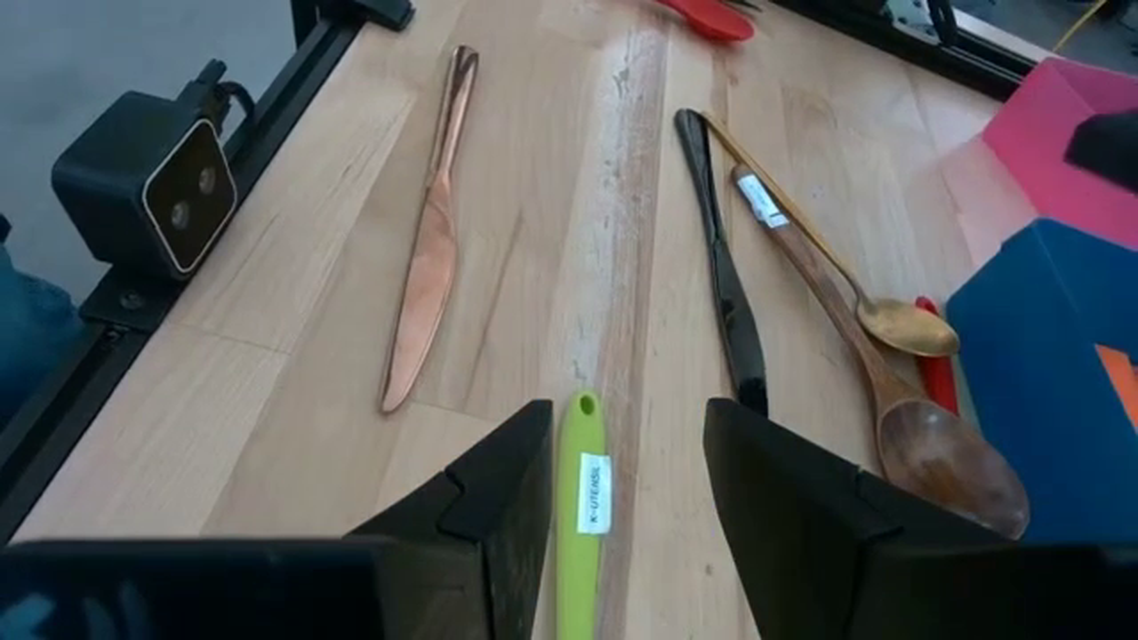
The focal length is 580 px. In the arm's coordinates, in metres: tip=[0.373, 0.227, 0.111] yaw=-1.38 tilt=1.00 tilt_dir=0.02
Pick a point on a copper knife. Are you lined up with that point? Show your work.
Copper knife: at (427, 232)
Spot straight below the gripper: (519, 561)
Gap right in the image ≈ -0.052 m
Gap up in the image ≈ 0.135 m
Image right, in the arm's axes = (cos(yaw), sin(yaw)) = (cos(-1.38), sin(-1.38)) = (0.190, -0.982)
Image up, in the arm's axes = (-sin(yaw), cos(yaw)) = (0.982, 0.190)
Move = gap right · image right + gap up · image up = -0.052 · (0.190, -0.982) + 0.135 · (0.982, 0.190) = (0.123, 0.077) m
Target = tip + move = (0.373, 0.227) + (0.123, 0.077) = (0.496, 0.304) m
Length of the move = √(0.123² + 0.077²) = 0.145 m
Lined up (within 0.02 m)? 0.145 ≥ 0.02, so no
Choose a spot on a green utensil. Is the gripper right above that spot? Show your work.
Green utensil: at (584, 516)
Spot straight below the gripper: (519, 561)
Gap right in the image ≈ 0.020 m
Gap up in the image ≈ 0.013 m
Image right, in the arm's axes = (cos(yaw), sin(yaw)) = (cos(-1.38), sin(-1.38)) = (0.190, -0.982)
Image up, in the arm's axes = (-sin(yaw), cos(yaw)) = (0.982, 0.190)
Move = gap right · image right + gap up · image up = 0.020 · (0.190, -0.982) + 0.013 · (0.982, 0.190) = (0.017, -0.017) m
Target = tip + move = (0.373, 0.227) + (0.017, -0.017) = (0.390, 0.210) m
Length of the move = √(0.017² + (-0.017)²) = 0.024 m
Lined up (within 0.02 m)? 0.024 ≥ 0.02, so no
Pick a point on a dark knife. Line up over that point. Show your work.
Dark knife: at (721, 265)
Spot straight below the gripper: (519, 561)
Gap right in the image ≈ 0.098 m
Gap up in the image ≈ 0.154 m
Image right, in the arm's axes = (cos(yaw), sin(yaw)) = (cos(-1.38), sin(-1.38)) = (0.190, -0.982)
Image up, in the arm's axes = (-sin(yaw), cos(yaw)) = (0.982, 0.190)
Move = gap right · image right + gap up · image up = 0.098 · (0.190, -0.982) + 0.154 · (0.982, 0.190) = (0.170, -0.067) m
Target = tip + move = (0.373, 0.227) + (0.170, -0.067) = (0.543, 0.160) m
Length of the move = √(0.170² + (-0.067)²) = 0.183 m
Lined up already (within 0.02 m)? 0.183 ≥ 0.02, so no
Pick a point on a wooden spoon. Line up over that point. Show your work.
Wooden spoon: at (925, 436)
Spot straight below the gripper: (519, 561)
Gap right in the image ≈ 0.183 m
Gap up in the image ≈ 0.062 m
Image right, in the arm's axes = (cos(yaw), sin(yaw)) = (cos(-1.38), sin(-1.38)) = (0.190, -0.982)
Image up, in the arm's axes = (-sin(yaw), cos(yaw)) = (0.982, 0.190)
Move = gap right · image right + gap up · image up = 0.183 · (0.190, -0.982) + 0.062 · (0.982, 0.190) = (0.096, -0.168) m
Target = tip + move = (0.373, 0.227) + (0.096, -0.168) = (0.469, 0.059) m
Length of the move = √(0.096² + (-0.168)²) = 0.193 m
Lined up already (within 0.02 m)? 0.193 ≥ 0.02, so no
